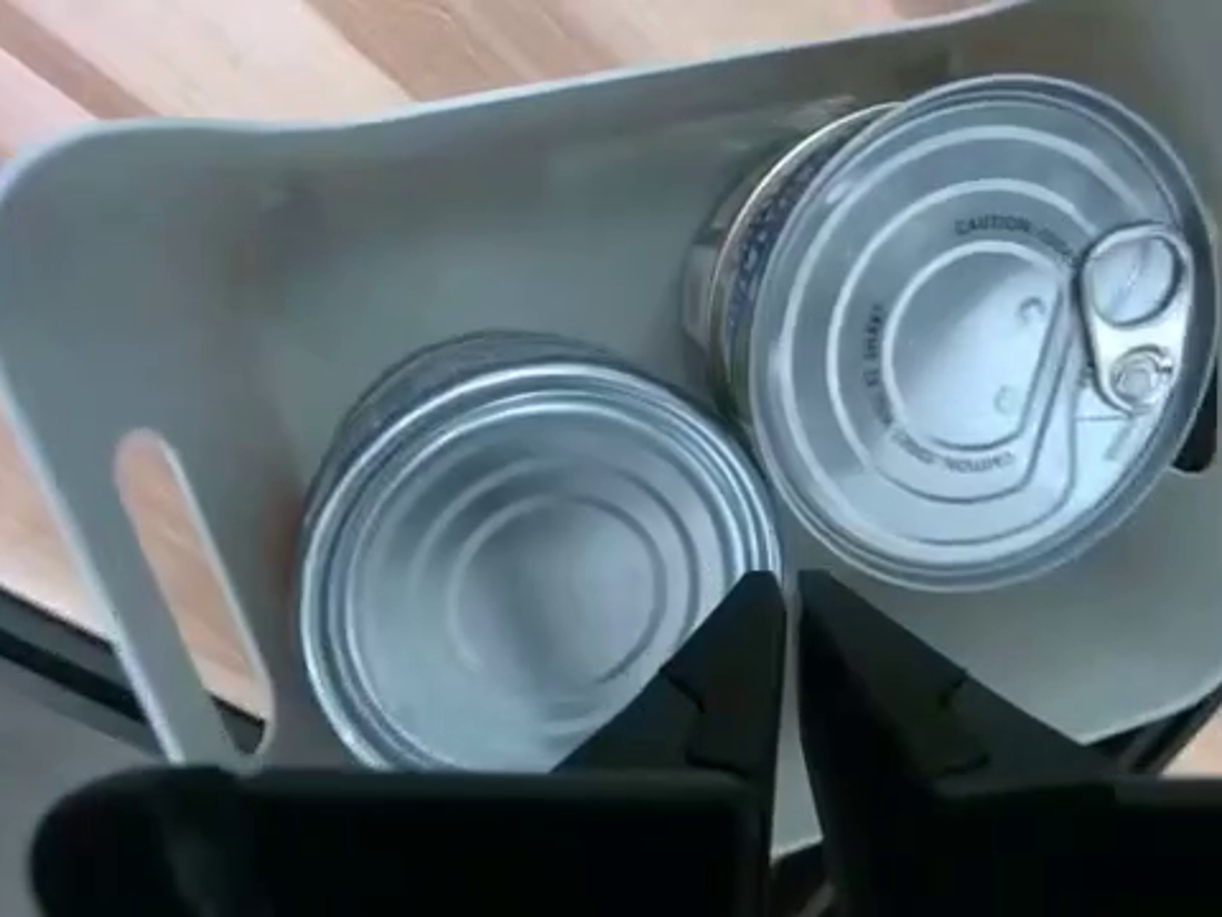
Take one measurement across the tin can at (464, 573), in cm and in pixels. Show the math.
True span ≈ 7.2 cm
Edge pixels: (318, 700), (675, 393)
Span in pixels = √((675 − 318)² + (700 − 393)²) = 471 px
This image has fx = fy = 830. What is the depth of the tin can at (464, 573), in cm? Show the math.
Depth = focal length × true span ÷ span in pixels = 830 × 7.2 ÷ 471 = 12.7 cm
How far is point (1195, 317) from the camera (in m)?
0.143
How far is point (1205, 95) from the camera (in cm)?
14.1
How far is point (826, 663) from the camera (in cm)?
8.5
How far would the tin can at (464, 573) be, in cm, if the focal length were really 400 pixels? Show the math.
Depth = focal length × true span ÷ span in pixels = 400 × 7.2 ÷ 471 = 6.1 cm
